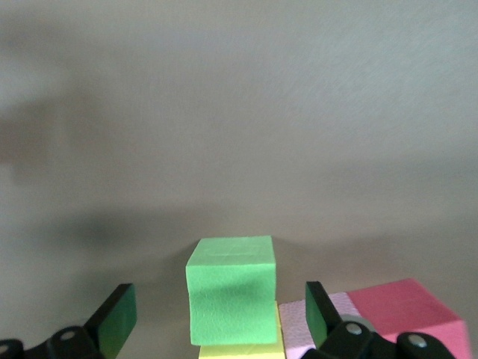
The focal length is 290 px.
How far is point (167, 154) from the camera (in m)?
0.24
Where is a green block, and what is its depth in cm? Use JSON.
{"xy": [229, 271], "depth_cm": 18.8}
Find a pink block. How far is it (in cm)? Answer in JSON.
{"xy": [397, 307], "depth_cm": 22.5}
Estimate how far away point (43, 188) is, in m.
0.25
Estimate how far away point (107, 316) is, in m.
0.12
